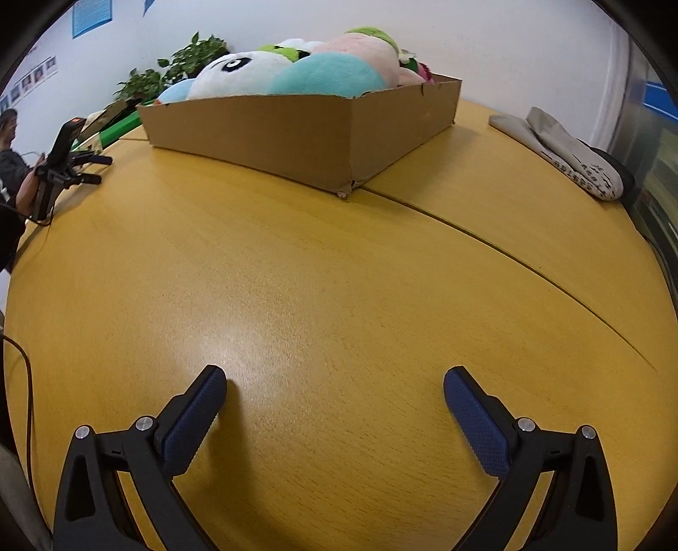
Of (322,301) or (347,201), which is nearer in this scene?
(322,301)

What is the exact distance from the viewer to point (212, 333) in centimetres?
12.6

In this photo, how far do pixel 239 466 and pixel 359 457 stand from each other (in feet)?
0.169

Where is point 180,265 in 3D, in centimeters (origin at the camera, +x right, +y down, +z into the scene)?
(-10.7, -1.9, 15.6)

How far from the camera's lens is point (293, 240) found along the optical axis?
165mm

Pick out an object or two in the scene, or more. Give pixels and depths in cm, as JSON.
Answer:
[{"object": "box", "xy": [305, 140], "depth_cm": 16.5}]

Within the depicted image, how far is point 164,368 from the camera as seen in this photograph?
0.370ft

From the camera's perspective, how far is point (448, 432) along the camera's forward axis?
96 mm

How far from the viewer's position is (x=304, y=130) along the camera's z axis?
0.157m

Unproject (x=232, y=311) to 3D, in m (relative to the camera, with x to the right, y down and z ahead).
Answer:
(-0.057, 0.010, 0.135)

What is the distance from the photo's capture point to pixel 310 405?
10.6cm

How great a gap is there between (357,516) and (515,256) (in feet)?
0.631

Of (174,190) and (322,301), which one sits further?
(174,190)

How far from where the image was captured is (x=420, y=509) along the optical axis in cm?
7.6

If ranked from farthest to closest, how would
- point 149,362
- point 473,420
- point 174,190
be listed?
point 174,190 → point 149,362 → point 473,420

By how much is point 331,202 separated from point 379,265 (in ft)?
0.234

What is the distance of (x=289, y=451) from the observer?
94mm

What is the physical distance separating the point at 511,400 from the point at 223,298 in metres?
0.167
